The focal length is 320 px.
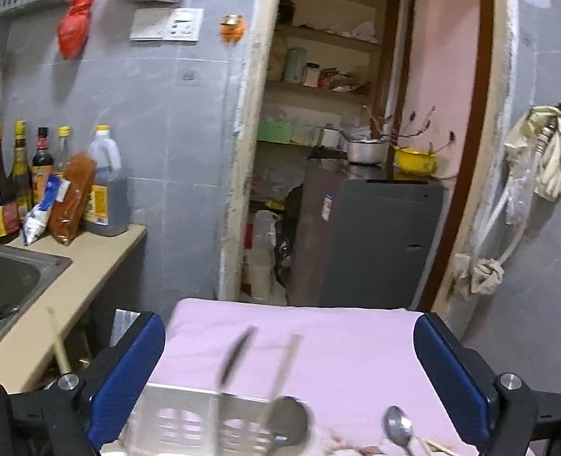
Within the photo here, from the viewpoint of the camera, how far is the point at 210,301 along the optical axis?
516mm

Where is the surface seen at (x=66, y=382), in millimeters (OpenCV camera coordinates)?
(-57, 41, 62)

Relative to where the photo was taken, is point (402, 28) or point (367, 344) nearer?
point (367, 344)

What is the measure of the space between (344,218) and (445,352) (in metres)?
1.123

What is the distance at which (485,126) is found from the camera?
78.1 cm

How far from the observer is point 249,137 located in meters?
0.737

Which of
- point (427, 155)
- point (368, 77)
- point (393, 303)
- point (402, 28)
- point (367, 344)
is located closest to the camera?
point (367, 344)

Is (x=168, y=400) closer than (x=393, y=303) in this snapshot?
Yes

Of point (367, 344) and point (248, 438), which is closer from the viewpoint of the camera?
point (248, 438)

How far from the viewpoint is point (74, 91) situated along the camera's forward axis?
0.628 m

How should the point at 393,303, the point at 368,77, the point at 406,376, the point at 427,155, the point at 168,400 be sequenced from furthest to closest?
the point at 368,77
the point at 393,303
the point at 427,155
the point at 406,376
the point at 168,400

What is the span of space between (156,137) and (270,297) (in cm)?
137.8

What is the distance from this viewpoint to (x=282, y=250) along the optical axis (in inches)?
72.73

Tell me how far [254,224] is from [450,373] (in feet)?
5.540

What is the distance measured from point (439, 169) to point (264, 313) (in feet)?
3.863

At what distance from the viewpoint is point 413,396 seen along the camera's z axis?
363mm

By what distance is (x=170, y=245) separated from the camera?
2.601 feet

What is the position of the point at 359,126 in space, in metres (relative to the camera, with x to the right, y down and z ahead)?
(0.526, -0.680, 2.009)

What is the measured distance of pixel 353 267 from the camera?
1.266 metres

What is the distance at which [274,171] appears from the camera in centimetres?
200.9

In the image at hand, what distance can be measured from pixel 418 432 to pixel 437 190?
44.29 inches

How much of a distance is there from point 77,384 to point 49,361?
1.274 ft

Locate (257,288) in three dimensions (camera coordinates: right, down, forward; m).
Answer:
(-0.135, 0.363, 1.862)
